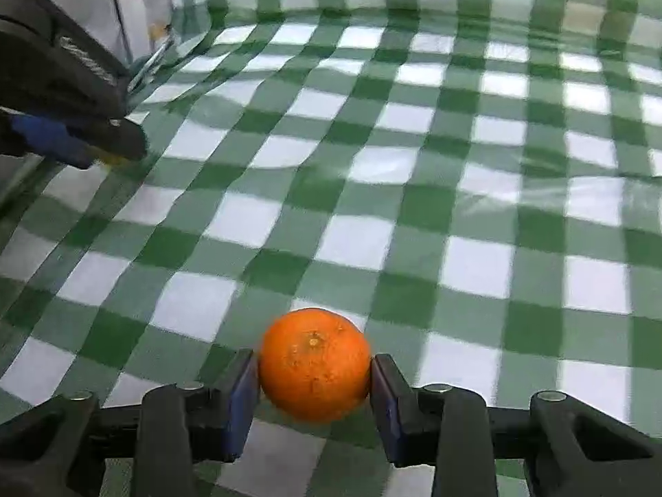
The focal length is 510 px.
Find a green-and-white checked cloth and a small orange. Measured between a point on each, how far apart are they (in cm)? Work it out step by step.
Green-and-white checked cloth: at (516, 82), depth ~ 34.6 cm
Small orange: at (314, 355), depth ~ 12.9 cm
Offset across the image ~ 21.0 cm
Depth offset = 34.6 - 12.9 = 21.7 cm
Straight-line distance = sqrt(offset across the image**2 + depth offset**2) = sqrt(21.0**2 + 21.7**2) = 30.2 cm
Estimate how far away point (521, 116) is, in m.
0.32
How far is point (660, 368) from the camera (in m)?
0.19
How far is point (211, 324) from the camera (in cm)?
23.0
